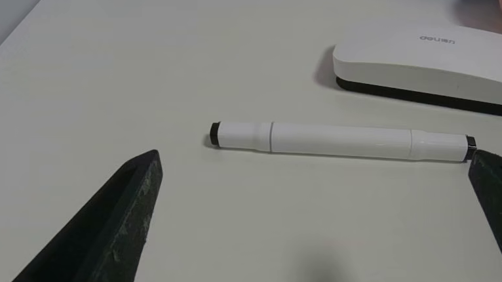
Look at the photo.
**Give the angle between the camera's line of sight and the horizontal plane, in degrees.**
Roughly 42°.

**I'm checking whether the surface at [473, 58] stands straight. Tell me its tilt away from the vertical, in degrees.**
Roughly 82°.

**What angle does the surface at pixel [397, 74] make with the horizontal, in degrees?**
Roughly 86°.

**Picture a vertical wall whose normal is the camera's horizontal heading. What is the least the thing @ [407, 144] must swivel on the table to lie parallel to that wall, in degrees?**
Roughly 10°.

